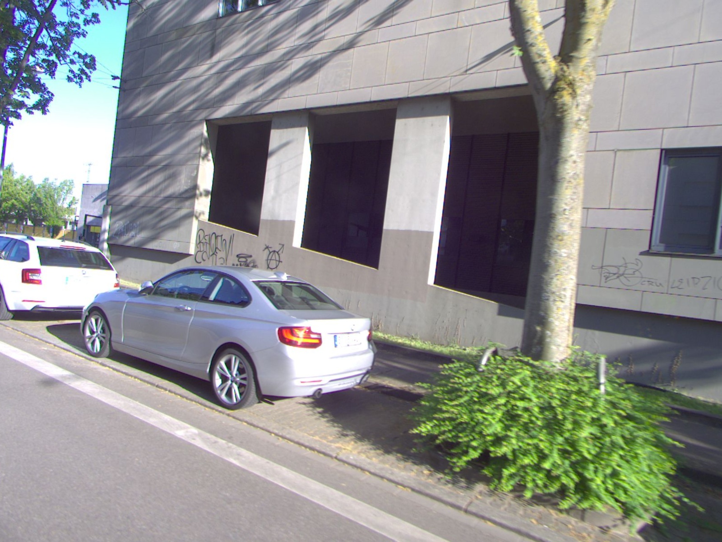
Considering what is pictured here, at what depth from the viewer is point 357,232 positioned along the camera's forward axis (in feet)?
75.4

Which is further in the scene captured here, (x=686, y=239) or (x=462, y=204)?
(x=462, y=204)

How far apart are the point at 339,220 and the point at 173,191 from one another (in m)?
6.99

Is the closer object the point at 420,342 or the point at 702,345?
the point at 702,345

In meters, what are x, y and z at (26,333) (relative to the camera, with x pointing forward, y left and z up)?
(7.13, 5.25, -0.95)

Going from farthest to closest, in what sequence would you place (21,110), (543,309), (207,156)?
(207,156) > (21,110) > (543,309)

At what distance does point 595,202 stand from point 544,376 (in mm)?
4926

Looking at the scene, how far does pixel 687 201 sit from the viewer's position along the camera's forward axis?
7.08 meters

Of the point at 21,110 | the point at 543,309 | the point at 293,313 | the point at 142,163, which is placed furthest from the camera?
the point at 142,163

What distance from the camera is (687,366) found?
6938mm

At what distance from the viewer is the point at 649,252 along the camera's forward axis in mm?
7217

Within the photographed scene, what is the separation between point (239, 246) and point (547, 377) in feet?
33.5

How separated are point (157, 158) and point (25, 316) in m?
7.51

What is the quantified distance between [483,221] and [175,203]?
33.6ft

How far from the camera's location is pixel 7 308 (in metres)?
7.61

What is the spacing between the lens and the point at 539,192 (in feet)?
13.7

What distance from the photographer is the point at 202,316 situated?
5016mm

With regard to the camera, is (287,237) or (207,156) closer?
(287,237)

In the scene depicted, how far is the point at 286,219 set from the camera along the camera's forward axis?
11728 millimetres

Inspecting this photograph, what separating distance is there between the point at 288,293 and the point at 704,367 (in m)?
6.54

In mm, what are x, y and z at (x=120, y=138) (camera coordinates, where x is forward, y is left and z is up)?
(15961, 8417, 4439)

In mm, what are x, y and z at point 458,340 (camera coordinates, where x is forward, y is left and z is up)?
(8982, -1981, -1362)

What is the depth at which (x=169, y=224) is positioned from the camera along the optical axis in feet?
46.4
